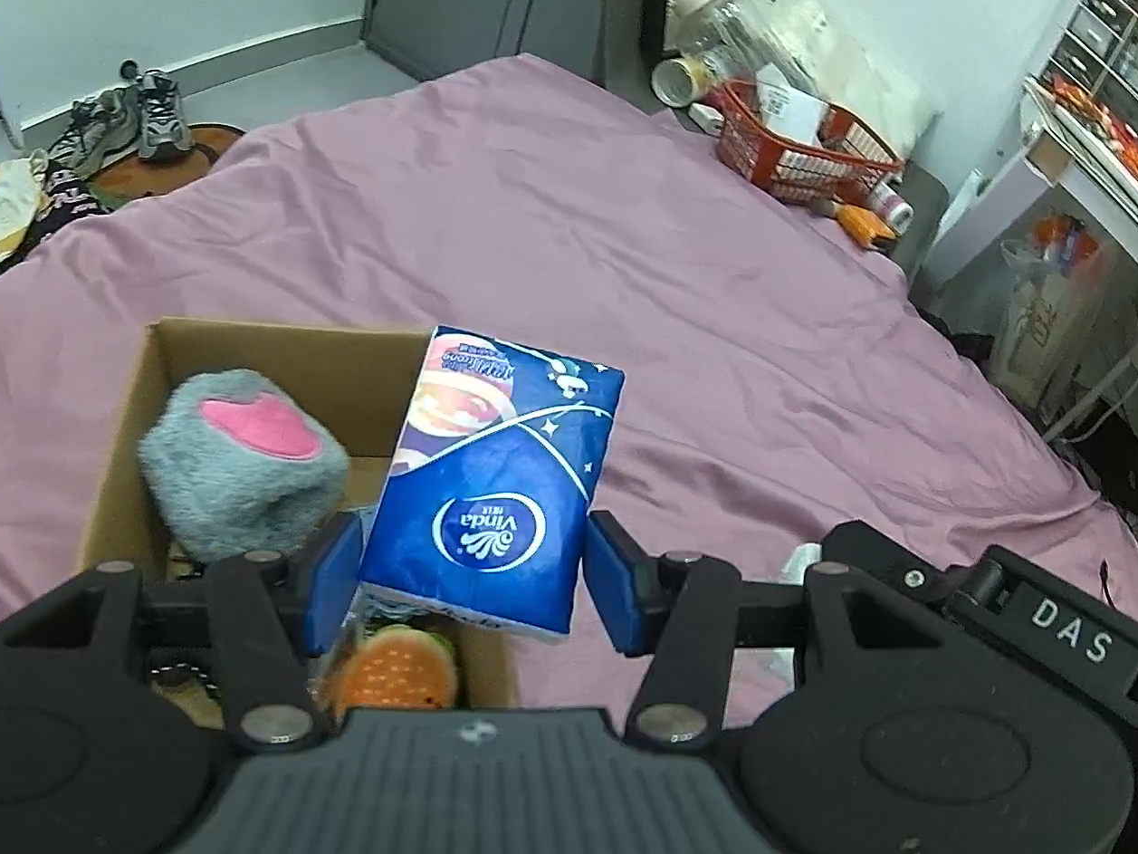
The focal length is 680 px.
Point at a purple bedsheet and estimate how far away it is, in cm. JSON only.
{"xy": [664, 305], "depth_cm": 46.3}
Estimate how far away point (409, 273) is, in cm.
44.4
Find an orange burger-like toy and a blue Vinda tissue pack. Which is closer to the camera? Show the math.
Orange burger-like toy: at (396, 667), depth ≈ 24.5 cm
Blue Vinda tissue pack: at (496, 486), depth ≈ 14.1 cm
Comparison: 14.1 < 24.5
Closer: blue Vinda tissue pack
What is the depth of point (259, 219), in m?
0.446
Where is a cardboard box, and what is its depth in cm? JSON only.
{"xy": [120, 477], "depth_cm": 24.1}
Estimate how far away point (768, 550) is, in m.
0.345
